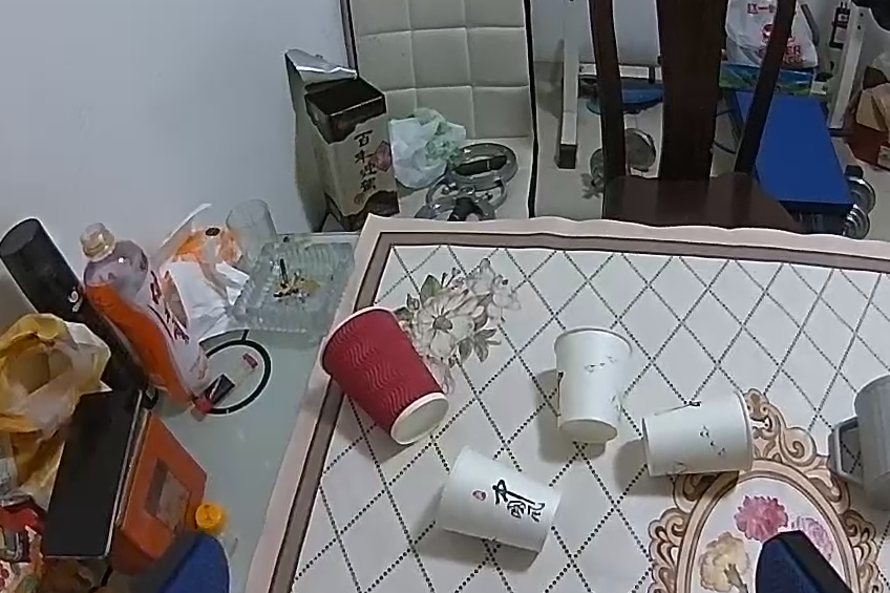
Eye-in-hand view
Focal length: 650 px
Which side edge, right or left, would the grey ribbed mug leave the frame through if it took the shortest horizontal path out?
Answer: Right.
If the grey ribbed mug is tapped gently on its right side as the camera sees it, so it shifts a bit, are the plain white cup at (596, 357) and the grey ribbed mug closer together or further apart afterwards?
Answer: Closer together.
Which side of the plain white cup at (596, 357) is the midpoint between the plain white cup at (596, 357) and the red paper cup at (368, 352), right or left?
Answer: Left.
Scanning the photo bottom row first and moving up, which gets encountered earlier, the white paper cup at (491, 499) or the red paper cup at (368, 352)?
Answer: The white paper cup.
